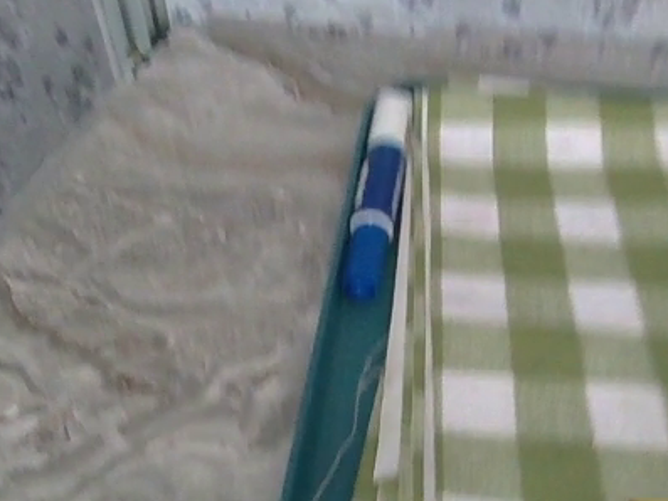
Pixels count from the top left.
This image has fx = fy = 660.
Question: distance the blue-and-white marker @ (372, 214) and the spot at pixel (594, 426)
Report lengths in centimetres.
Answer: 12.0

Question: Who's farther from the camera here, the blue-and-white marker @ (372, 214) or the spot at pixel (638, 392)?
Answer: blue-and-white marker @ (372, 214)

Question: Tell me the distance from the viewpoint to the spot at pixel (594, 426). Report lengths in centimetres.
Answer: 22.9

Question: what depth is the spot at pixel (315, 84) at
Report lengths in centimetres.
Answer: 39.7

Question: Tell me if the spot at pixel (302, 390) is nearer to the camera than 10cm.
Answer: no

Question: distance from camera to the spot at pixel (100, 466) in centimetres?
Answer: 22.7

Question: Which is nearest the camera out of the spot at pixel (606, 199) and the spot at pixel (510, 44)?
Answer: spot at pixel (606, 199)

